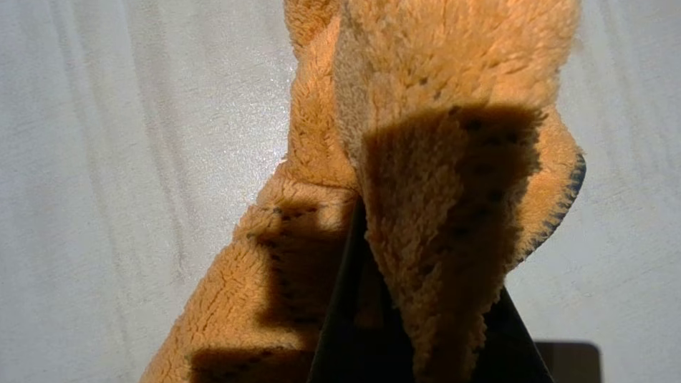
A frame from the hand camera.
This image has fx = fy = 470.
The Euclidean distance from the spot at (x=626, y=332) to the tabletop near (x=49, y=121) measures twenty centimetres.
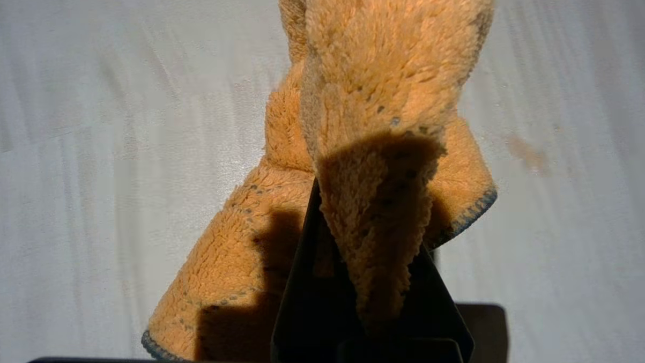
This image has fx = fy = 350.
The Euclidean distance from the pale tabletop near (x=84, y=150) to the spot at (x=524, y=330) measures twenty-one centimetres.
